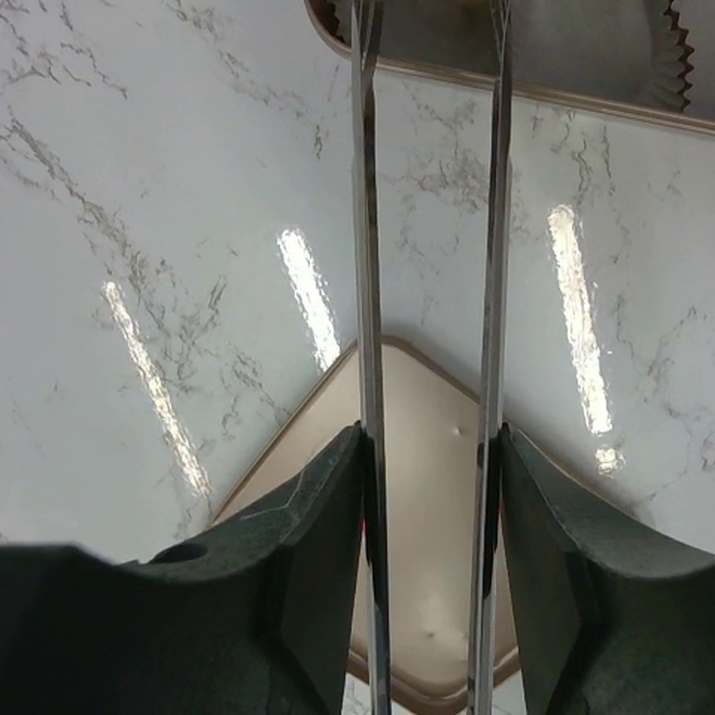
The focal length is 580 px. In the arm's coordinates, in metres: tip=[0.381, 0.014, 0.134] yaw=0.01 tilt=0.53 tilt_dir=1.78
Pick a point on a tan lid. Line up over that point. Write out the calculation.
Tan lid: at (426, 598)
Going straight down, the gripper lands at: (463, 314)
Offset right in the image ≈ -0.020 m
Offset up in the image ≈ -0.167 m
Image right, in the arm's axes = (cos(yaw), sin(yaw)) = (cos(0.01), sin(0.01)) = (1.000, 0.010)
Image up, in the arm's axes = (-sin(yaw), cos(yaw)) = (-0.010, 1.000)
Move = offset right × image right + offset up × image up = -0.020 × (1.000, 0.010) + (-0.167) × (-0.010, 1.000) = (-0.018, -0.167) m
Goal = tip + move = (0.381, 0.014) + (-0.018, -0.167) = (0.363, -0.153) m
Distance to move = √((-0.018)² + (-0.167)²) = 0.168 m
Lined up before moving (within 0.02 m)? 0.168 ≥ 0.02, so no
